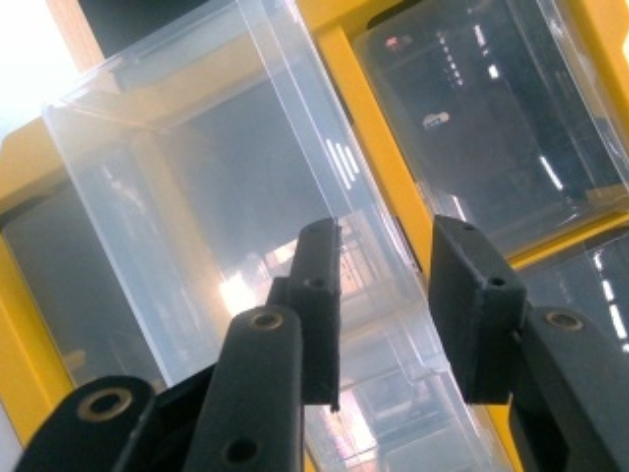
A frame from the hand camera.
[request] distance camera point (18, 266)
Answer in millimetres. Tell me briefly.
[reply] From the lens, point (18, 266) is about 219 mm away.
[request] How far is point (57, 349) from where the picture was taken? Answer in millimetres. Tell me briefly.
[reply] Along the camera's viewing axis, point (57, 349) is 219 mm out.
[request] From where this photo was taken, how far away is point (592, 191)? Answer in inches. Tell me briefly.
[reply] The estimated depth of point (592, 191) from the camera is 6.6 in.
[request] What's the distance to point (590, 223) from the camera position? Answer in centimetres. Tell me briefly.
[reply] Point (590, 223) has a depth from the camera of 16.9 cm.
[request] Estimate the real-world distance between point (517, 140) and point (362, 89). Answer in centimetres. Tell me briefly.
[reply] The distance separating point (517, 140) and point (362, 89) is roughly 6.9 cm.
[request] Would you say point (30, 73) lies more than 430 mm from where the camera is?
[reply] No.
